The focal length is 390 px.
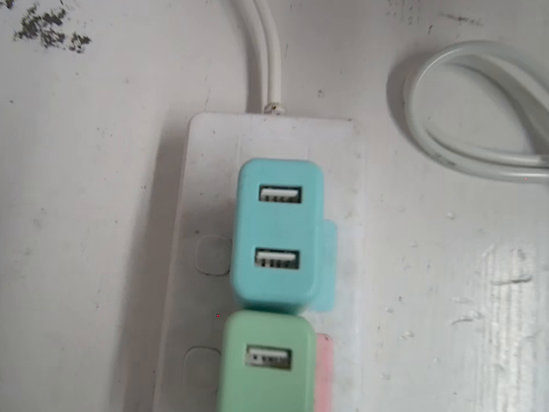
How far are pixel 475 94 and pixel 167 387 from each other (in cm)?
19.4

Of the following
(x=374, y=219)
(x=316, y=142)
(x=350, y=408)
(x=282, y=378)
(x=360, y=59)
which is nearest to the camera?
(x=282, y=378)

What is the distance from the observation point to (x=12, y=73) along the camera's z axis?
0.21 meters

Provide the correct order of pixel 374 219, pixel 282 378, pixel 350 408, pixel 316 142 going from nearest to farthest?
pixel 282 378 → pixel 350 408 → pixel 316 142 → pixel 374 219

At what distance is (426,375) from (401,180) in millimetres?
84

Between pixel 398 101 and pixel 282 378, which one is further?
pixel 398 101

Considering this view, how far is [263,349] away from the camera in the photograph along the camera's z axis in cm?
10.6

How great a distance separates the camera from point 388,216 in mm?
194

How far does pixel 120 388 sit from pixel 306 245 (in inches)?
4.67

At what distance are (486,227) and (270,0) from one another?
15.6 centimetres

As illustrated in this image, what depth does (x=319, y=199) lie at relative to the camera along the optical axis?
4.54 inches

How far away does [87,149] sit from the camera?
19.7 centimetres

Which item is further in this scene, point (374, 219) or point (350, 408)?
point (374, 219)

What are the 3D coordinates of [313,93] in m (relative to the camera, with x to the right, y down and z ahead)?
(0.019, -0.054, 0.209)

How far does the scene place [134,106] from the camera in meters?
0.20

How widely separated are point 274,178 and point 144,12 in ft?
0.52

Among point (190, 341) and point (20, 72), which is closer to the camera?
point (190, 341)

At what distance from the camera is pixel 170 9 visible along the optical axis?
8.67 inches

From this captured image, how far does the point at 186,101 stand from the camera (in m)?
0.21

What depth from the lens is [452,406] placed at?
0.569 ft

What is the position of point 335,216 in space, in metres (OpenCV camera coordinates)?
(0.023, 0.004, 0.161)

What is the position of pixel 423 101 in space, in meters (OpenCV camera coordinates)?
(0.073, -0.048, 0.210)

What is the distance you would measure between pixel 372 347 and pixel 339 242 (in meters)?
0.05
